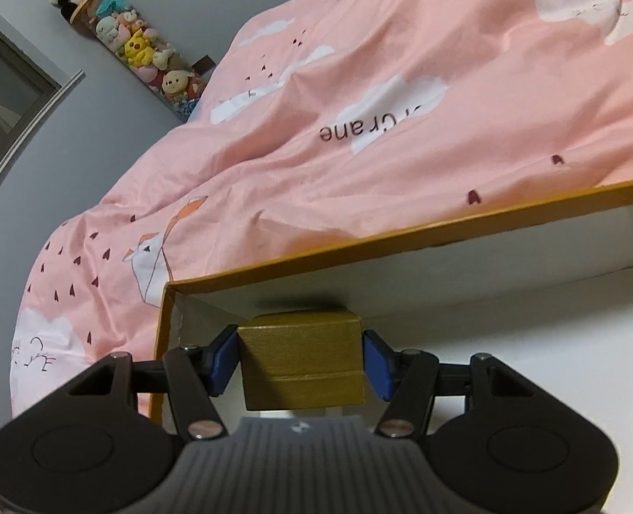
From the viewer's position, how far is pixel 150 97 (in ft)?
5.167

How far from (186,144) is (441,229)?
380 millimetres

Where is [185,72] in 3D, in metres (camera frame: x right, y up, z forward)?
(-0.740, 1.067, 1.545)

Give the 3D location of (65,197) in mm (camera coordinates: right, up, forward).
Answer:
(-1063, 253, 1067)

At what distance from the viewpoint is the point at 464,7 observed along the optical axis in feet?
0.837

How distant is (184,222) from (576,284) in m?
0.337

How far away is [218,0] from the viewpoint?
1256mm

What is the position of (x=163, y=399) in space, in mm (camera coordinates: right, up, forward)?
(-76, -72, 139)

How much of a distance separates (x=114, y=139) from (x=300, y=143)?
1.482 metres

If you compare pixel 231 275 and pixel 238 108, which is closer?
pixel 231 275

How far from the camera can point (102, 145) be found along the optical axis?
4.158 ft

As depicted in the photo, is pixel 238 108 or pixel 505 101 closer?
pixel 505 101

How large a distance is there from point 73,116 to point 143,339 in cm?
147.8

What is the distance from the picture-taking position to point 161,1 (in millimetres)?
1195

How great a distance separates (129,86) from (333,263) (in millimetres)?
1927

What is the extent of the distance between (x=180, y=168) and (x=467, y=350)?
36.0cm

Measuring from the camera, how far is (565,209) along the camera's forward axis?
9.4 cm

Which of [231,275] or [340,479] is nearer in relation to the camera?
[340,479]

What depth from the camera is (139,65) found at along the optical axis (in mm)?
1374

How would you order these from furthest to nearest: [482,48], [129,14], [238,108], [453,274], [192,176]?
[129,14] > [238,108] > [192,176] > [482,48] > [453,274]

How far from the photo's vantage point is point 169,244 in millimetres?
300

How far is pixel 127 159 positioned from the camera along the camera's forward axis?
55.42 inches

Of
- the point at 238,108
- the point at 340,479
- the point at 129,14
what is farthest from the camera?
the point at 129,14
